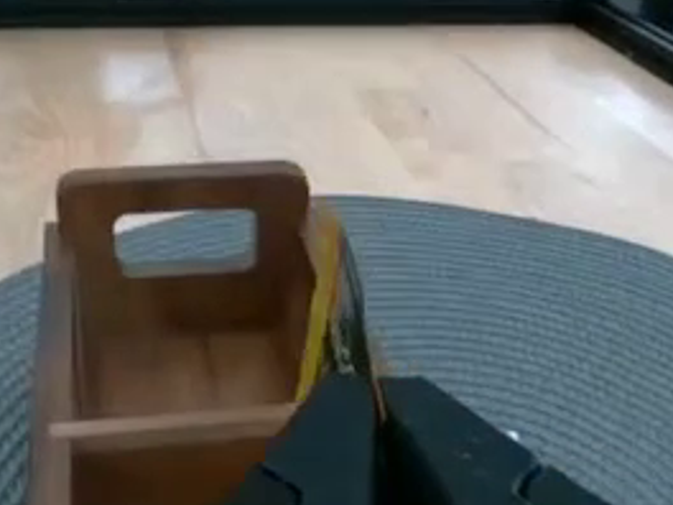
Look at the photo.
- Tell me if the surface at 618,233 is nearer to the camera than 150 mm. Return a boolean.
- False
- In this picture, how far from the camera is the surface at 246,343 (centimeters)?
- Around 25.5 cm
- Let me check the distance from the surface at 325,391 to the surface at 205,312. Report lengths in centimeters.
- Around 16.4 cm
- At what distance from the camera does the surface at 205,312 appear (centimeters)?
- Around 25.5 cm
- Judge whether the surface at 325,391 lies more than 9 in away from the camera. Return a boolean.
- False
